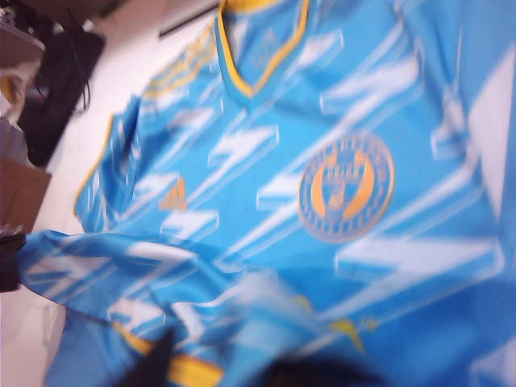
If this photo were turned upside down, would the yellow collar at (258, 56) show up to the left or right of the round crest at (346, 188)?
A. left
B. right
B
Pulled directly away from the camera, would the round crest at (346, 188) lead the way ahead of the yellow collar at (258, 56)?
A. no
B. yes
A
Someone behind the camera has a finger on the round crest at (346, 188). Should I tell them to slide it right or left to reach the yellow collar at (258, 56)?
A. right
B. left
B
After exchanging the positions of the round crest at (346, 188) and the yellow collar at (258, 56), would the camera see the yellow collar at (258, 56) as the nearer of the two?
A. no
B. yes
B
